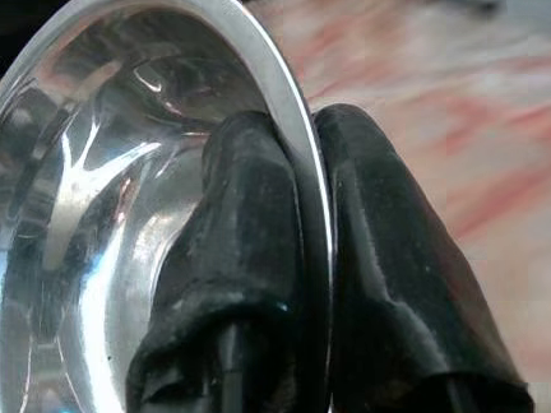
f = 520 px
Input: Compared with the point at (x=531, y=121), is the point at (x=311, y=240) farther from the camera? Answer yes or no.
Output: no
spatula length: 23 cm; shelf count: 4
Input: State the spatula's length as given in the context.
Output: The spatula's length is given as 23 cm.
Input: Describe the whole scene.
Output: Two black gripper fingers are closed on the rim of a shiny metal bowl, with one finger inside it and one outside. Behind them is a blurry pale surface with reddish streaks.
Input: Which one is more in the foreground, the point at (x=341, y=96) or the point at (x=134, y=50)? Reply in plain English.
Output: Of the point at (x=341, y=96) and the point at (x=134, y=50), the lower depth value goes to the point at (x=134, y=50).
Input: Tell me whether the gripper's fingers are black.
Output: Yes, they're black.
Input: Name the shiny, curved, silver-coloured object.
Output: A metal bowl.
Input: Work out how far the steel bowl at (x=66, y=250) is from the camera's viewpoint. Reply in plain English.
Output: The range from the camera to the steel bowl at (x=66, y=250) is 16.4 centimeters.
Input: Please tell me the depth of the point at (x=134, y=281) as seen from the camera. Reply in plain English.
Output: The picture puts the point at (x=134, y=281) at a depth of 15.4 centimeters.
